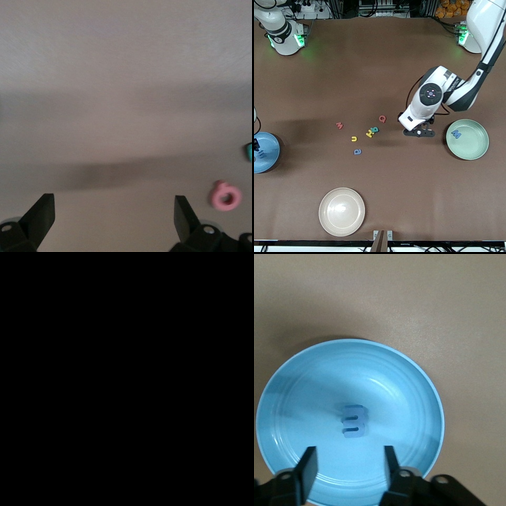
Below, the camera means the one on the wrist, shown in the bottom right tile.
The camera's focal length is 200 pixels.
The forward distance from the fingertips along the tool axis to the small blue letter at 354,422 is 6.2 centimeters.
